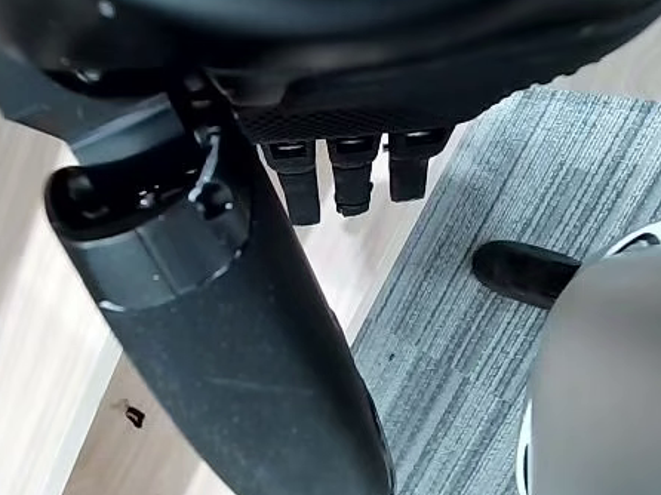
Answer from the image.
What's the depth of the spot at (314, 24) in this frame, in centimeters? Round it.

Maybe 5 cm.

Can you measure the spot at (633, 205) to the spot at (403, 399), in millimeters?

I'd say 361 mm.

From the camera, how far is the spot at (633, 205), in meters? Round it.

Around 0.55 m.

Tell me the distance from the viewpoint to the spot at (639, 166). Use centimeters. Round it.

Approximately 55 cm.

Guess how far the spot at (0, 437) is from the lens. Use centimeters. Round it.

Roughly 21 cm.

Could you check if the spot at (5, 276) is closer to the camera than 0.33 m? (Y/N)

Y

